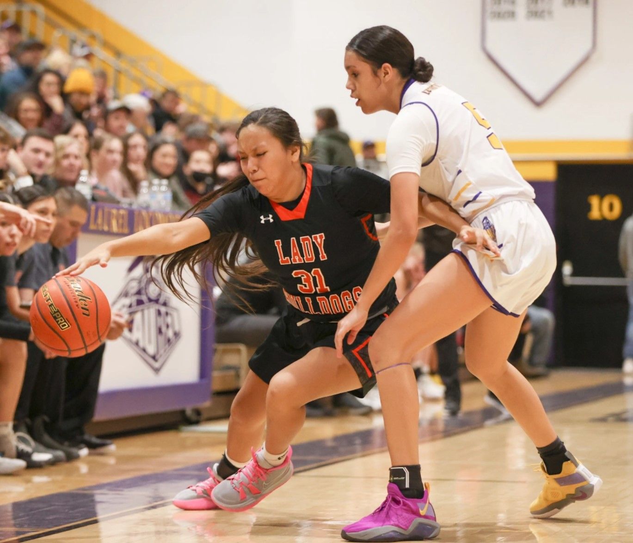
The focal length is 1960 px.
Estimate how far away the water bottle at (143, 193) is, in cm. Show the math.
Opposite edges: (143, 180), (142, 207)
True size ≈ 19.3 cm
Size in pixels = √((143 − 142)² + (207 − 180)²) = 27 px
Distance from the camera = focal length × true size / size in pixels = 1960 × 19.3 / 27 = 1401.0 cm
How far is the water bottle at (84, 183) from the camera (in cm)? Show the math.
Opposite edges: (87, 169), (87, 200)
True size ≈ 19.0 cm
Size in pixels = 200 − 169 = 31 px
Distance from the camera = focal length × true size / size in pixels = 1960 × 19.0 / 31 = 1201.3 cm
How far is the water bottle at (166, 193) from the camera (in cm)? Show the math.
Opposite edges: (164, 179), (167, 211)
True size ≈ 22.3 cm
Size in pixels = √((167 − 164)² + (211 − 179)²) = 32 px
Distance from the camera = focal length × true size / size in pixels = 1960 × 22.3 / 32 = 1365.9 cm
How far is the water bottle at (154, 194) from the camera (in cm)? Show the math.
Opposite edges: (154, 178), (154, 209)
True size ≈ 21.3 cm
Size in pixels = 209 − 178 = 31 px
Distance from the camera = focal length × true size / size in pixels = 1960 × 21.3 / 31 = 1346.7 cm
